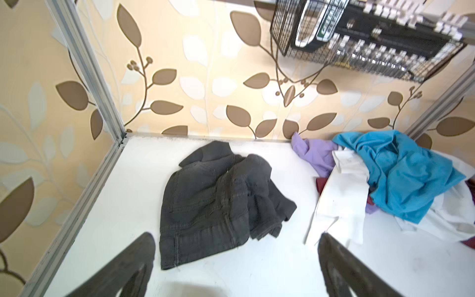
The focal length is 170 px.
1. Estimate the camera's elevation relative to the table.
It's 41.7 cm up.
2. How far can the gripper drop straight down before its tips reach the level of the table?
I'd estimate 31.6 cm.
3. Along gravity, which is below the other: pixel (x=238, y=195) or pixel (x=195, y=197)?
It's pixel (x=195, y=197).
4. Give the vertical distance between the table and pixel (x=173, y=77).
Its height is 20.0 cm.
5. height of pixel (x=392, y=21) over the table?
Its height is 40.0 cm.
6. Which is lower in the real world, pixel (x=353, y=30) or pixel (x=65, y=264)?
Pixel (x=65, y=264) is lower.
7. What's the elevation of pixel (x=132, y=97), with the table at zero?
It's 12.6 cm up.
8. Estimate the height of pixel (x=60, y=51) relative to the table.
It's 26.2 cm up.
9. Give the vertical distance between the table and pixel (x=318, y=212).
It's 0.0 cm up.
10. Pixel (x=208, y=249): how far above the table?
It's 3.2 cm up.
